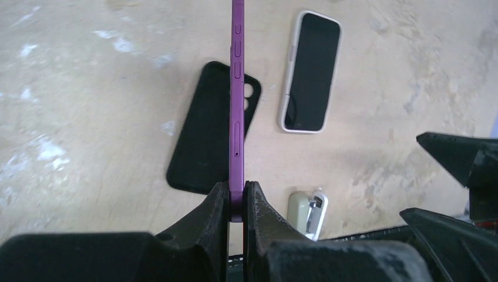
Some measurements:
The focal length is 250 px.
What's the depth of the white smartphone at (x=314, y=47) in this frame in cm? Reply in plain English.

The depth is 32.0 centimetres.

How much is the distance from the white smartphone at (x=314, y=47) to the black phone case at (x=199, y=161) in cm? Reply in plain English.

About 20.2 centimetres apart.

